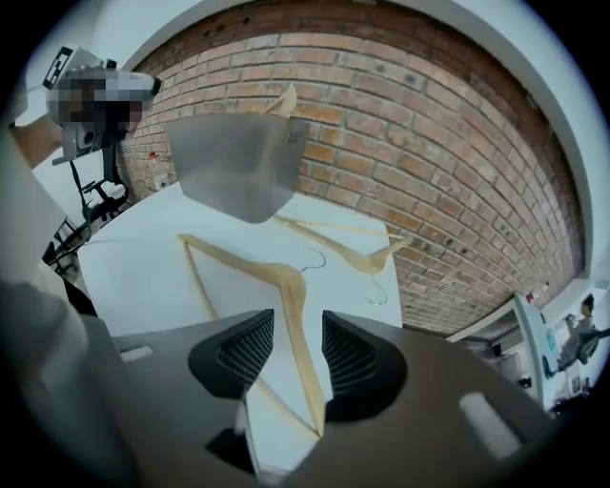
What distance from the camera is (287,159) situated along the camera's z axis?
0.979 ft

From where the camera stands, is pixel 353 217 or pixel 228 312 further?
pixel 353 217

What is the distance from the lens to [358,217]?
46.5 centimetres

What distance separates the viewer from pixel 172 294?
186 millimetres

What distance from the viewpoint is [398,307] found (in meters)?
0.244

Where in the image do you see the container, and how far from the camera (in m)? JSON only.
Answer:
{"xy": [238, 162], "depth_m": 0.238}

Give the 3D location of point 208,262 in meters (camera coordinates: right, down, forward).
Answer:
(-0.181, 0.044, 0.247)

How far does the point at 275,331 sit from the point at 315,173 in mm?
452

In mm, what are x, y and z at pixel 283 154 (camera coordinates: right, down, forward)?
(-39, -177, 272)

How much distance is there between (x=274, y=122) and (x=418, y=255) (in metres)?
0.668

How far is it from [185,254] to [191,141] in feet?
0.826

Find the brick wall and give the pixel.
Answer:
[428, 114]

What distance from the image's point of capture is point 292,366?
0.160 metres

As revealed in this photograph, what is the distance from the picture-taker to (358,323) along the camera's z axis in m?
0.083

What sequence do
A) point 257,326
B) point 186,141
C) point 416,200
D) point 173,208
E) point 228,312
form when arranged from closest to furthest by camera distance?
point 257,326, point 228,312, point 186,141, point 173,208, point 416,200

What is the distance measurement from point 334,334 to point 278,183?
0.319 metres

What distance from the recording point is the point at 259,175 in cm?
25.5

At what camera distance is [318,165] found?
1.424 ft

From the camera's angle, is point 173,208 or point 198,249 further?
point 173,208
